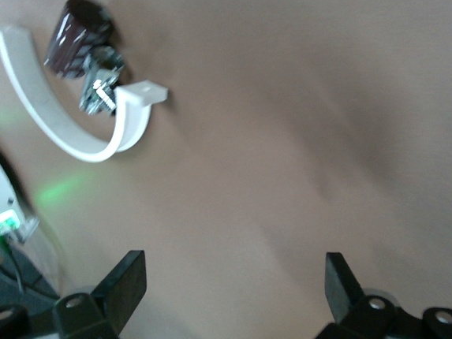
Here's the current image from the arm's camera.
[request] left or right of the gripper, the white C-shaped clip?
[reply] left
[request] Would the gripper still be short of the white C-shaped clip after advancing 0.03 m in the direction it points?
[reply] yes
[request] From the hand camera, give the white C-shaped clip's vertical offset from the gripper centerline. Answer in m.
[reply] up by 0.095 m
